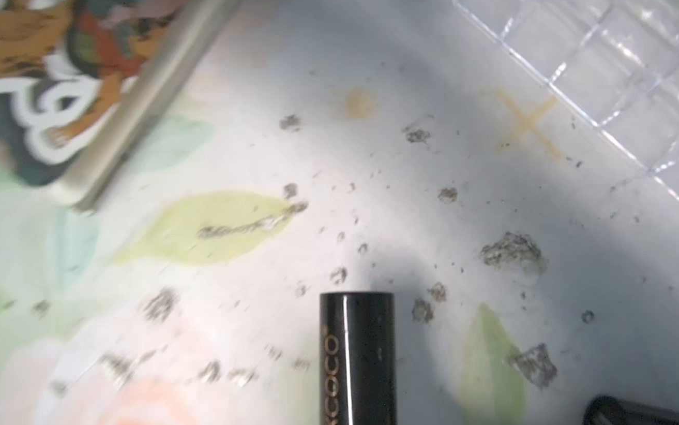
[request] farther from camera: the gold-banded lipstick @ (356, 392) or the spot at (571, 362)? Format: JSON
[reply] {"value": "spot at (571, 362)"}
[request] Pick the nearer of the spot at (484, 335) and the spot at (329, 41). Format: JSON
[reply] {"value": "spot at (484, 335)"}
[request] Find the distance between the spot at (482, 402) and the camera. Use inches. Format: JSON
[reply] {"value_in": 4.3}
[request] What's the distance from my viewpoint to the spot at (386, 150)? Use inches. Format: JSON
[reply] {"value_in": 5.2}
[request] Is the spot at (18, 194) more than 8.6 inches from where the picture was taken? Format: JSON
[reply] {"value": false}
